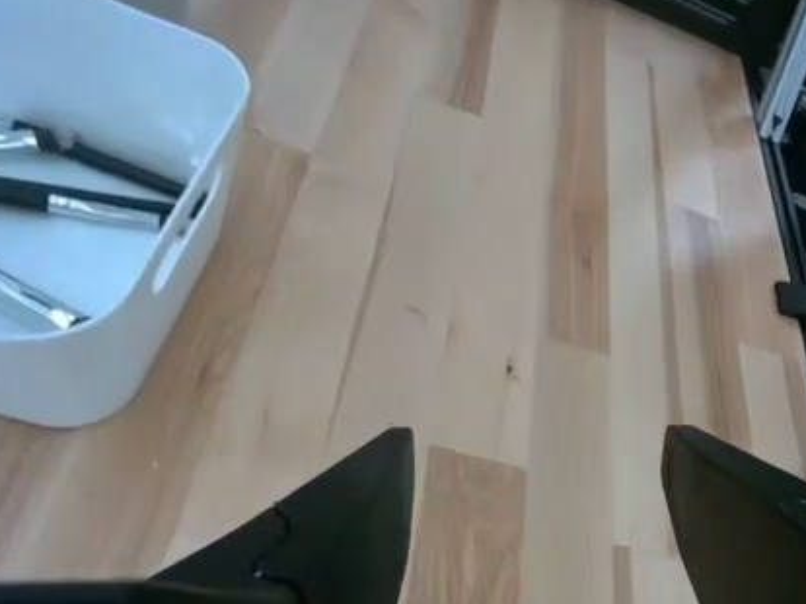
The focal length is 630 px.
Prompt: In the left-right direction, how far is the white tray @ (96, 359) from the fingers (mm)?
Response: 130 mm left

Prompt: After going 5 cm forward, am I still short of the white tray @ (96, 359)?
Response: yes

